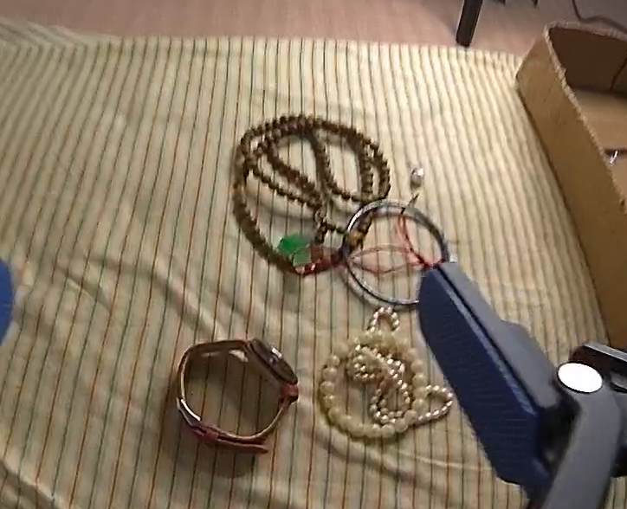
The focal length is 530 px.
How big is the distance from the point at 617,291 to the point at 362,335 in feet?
0.576

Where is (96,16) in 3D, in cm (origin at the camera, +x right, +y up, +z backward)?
(-17.5, 19.0, -37.6)

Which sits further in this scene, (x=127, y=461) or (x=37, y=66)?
(x=37, y=66)

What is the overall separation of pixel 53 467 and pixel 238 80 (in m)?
0.285

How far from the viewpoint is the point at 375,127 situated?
37.6 centimetres

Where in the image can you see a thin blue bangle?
(395, 253)

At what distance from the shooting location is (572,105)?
0.339 metres

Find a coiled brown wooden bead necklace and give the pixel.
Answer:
[307, 168]

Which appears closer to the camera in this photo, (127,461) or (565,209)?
(127,461)

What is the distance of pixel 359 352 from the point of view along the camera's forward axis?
11.15 inches

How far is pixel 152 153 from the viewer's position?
0.322 m

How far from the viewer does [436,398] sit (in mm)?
287

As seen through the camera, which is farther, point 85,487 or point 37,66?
point 37,66

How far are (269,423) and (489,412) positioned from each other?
17.4 centimetres

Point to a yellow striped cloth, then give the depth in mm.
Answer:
(68, 177), 299 mm

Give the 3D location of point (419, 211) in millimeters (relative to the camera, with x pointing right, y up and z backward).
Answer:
(69, 25, -341)

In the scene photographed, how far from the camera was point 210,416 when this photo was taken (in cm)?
26.0

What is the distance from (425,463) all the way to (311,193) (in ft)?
0.584

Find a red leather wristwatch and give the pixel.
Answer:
(238, 393)

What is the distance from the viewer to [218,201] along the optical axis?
31.7 cm

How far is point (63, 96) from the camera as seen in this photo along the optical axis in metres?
0.327
